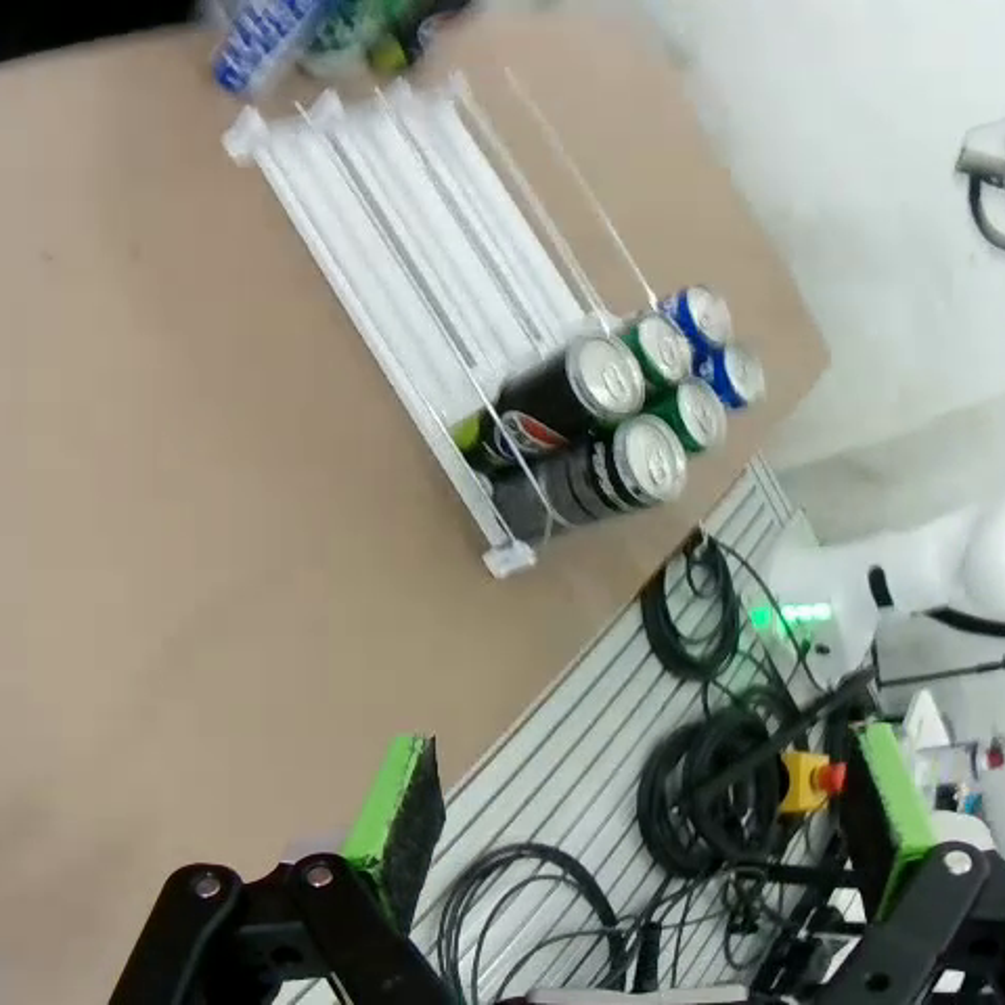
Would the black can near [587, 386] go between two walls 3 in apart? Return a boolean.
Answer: True
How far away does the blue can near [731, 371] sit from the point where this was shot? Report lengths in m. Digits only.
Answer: 0.541
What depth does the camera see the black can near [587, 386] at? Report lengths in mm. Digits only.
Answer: 428
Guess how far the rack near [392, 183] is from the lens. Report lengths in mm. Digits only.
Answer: 556
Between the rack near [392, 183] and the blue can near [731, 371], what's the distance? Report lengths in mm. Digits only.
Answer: 301
